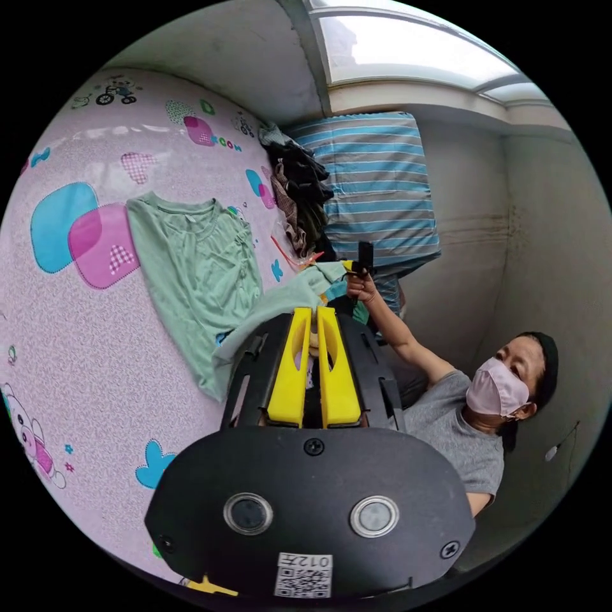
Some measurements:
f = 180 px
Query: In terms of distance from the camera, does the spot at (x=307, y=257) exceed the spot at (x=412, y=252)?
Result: Nope.
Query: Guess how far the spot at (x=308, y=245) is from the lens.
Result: Its depth is about 105.0 centimetres.
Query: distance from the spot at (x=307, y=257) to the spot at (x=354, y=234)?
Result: I'd say 51.5 centimetres.
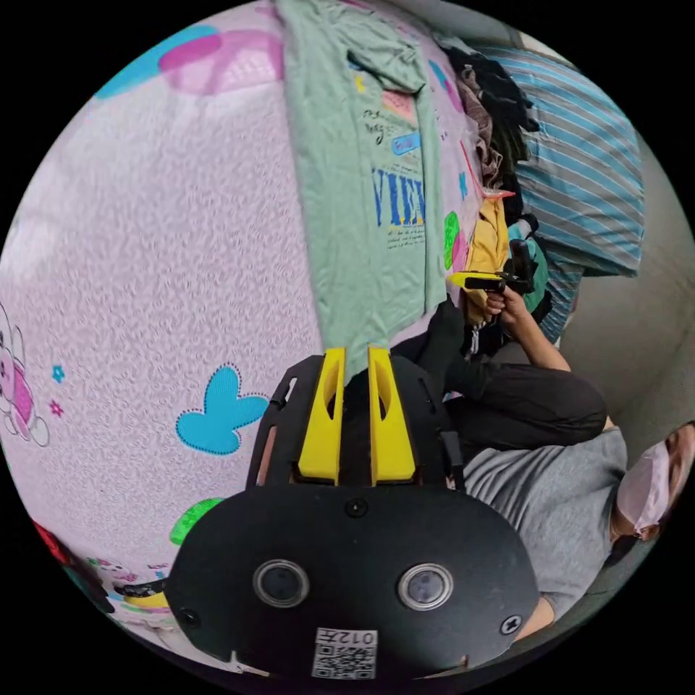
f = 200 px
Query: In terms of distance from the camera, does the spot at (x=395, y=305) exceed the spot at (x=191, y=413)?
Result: Yep.
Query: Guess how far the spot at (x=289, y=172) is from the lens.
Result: Its depth is about 14.4 centimetres.
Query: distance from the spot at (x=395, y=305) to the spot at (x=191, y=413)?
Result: I'd say 31.9 centimetres.
